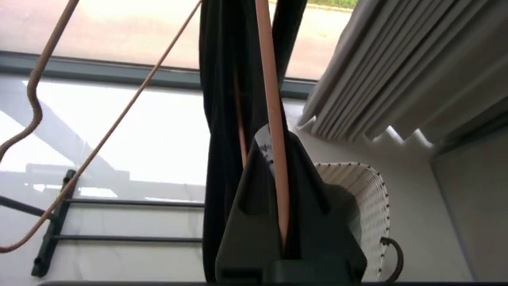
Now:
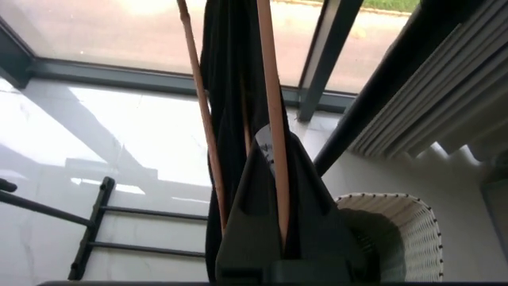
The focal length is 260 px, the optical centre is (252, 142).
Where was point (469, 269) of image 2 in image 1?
[421, 234]
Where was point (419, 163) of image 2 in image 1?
[376, 144]
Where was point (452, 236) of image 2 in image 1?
[406, 207]
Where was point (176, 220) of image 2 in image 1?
[145, 208]
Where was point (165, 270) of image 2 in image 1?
[136, 257]
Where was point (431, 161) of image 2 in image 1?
[386, 141]
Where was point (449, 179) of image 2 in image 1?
[403, 157]
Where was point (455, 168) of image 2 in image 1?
[407, 146]
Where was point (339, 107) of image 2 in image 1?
[301, 95]
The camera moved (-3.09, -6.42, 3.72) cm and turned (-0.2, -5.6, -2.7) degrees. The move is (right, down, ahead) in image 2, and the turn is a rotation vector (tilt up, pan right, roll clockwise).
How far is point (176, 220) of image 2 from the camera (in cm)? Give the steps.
Same point in image 1: (145, 208)
Lens distortion: small
Without the rotation = (145, 208) rotated by (0.2, 5.6, 2.7) degrees = (171, 200)
Parallax in y = 200 - 220 = -20 px
Pixels from centre = 200 - 142 = 58 px
Depth = (focal length * move down - pixels from centre * move ahead) / parallax = (260 * (-6.42) - 58 * 3.72) / (-20) = (-1669.2 - 215.76) / (-20) = -1884.96 / (-20) = 94.2 cm
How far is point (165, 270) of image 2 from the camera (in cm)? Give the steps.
Same point in image 1: (136, 257)
Lens distortion: small
Without the rotation = (136, 257) rotated by (0.2, 5.6, 2.7) degrees = (160, 247)
Parallax in y = 247 - 270 = -23 px
Pixels from centre = 247 - 142 = 105 px
Depth = (focal length * move down - pixels from centre * move ahead) / parallax = (260 * (-6.42) - 105 * 3.72) / (-23) = (-1669.2 - 390.6) / (-23) = -2059.8 / (-23) = 89.6 cm
